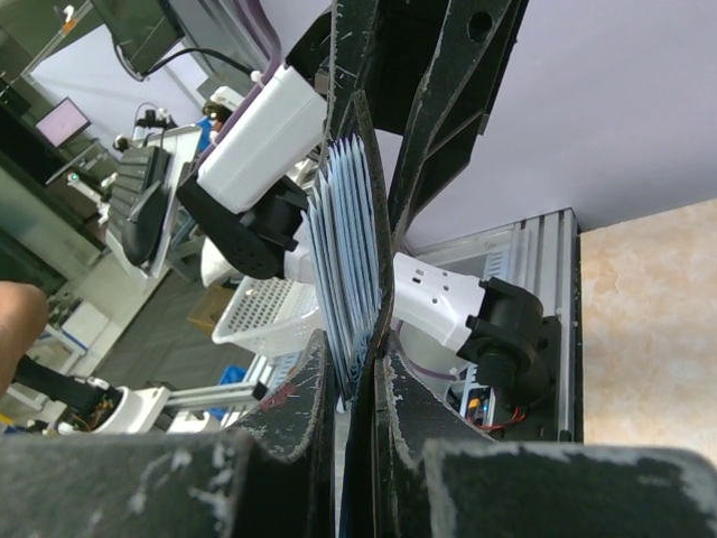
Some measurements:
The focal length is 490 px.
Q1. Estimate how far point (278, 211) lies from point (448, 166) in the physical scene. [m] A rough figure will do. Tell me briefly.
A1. Straight line: 0.3 metres.

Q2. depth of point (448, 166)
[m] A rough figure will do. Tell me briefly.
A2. Depth: 0.2 metres.

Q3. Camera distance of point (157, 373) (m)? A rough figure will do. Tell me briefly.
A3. Roughly 3.1 metres from the viewpoint.

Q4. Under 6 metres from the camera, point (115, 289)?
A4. yes

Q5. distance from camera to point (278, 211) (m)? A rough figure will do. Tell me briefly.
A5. Somewhere near 0.5 metres.

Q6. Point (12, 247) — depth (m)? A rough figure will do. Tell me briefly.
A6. It's roughly 4.6 metres from the lens.

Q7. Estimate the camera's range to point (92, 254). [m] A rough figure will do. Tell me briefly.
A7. Approximately 4.9 metres.

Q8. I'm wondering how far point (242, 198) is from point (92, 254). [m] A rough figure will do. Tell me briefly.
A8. About 5.1 metres.

